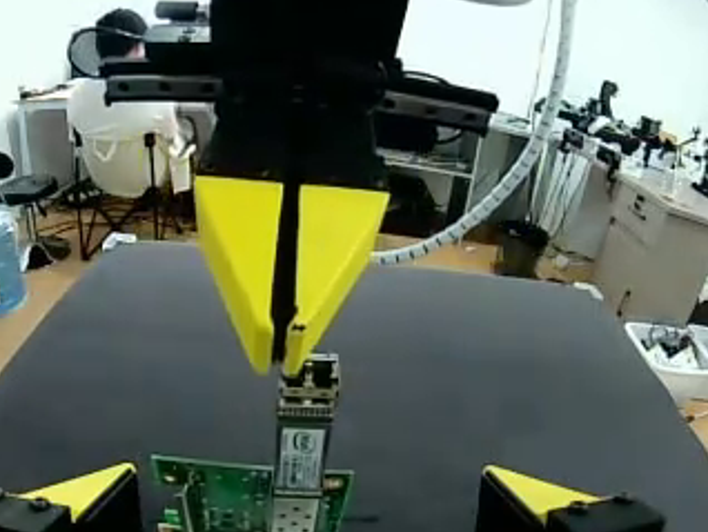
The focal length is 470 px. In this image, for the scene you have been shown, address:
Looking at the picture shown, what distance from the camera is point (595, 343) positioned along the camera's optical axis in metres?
0.513

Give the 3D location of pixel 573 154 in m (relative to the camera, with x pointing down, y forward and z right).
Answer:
(-0.603, 2.259, 1.172)

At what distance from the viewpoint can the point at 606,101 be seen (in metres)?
1.913

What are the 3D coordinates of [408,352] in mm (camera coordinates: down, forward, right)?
(84, 448, 54)

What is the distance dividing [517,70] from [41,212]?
2987mm

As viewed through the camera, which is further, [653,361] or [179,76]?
[653,361]

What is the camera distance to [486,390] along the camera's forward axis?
0.413 metres

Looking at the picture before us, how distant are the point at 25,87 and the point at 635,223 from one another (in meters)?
3.226

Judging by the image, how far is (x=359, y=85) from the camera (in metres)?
0.155

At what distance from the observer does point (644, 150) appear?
1804 millimetres

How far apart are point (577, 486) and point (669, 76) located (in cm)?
336.8

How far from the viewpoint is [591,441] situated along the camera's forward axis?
36.5cm

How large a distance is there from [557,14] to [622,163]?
1.313 metres

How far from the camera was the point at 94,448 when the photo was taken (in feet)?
0.930

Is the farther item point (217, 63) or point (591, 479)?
point (591, 479)

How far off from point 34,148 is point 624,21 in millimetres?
3805

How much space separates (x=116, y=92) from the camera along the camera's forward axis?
0.146 meters

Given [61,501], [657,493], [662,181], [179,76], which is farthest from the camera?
[662,181]

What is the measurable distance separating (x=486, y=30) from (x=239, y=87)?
2.909 m

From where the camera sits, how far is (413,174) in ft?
9.077

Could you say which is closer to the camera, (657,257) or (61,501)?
(61,501)

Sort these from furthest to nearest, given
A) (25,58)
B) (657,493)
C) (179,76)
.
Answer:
(25,58)
(657,493)
(179,76)

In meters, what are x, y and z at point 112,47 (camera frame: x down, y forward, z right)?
(-0.928, 1.601, -0.965)
